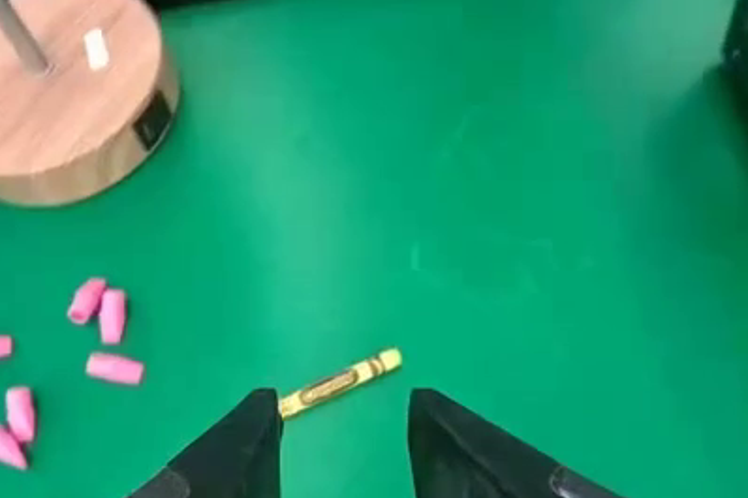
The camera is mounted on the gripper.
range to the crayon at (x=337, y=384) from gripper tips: 17.2 centimeters
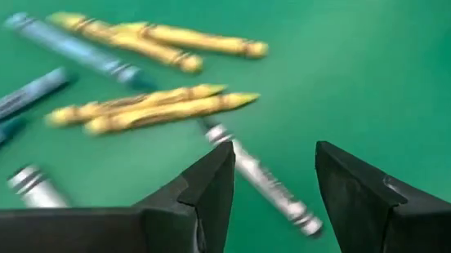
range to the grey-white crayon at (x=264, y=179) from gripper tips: 4.9 centimeters
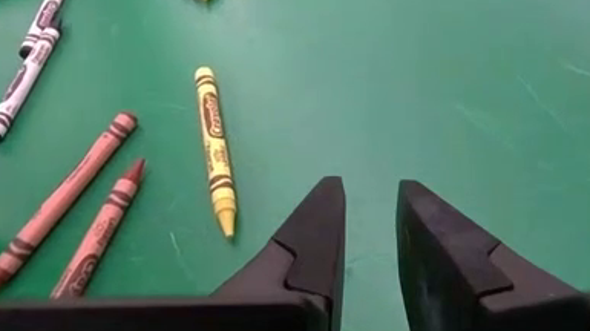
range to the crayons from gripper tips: 12.4 centimeters
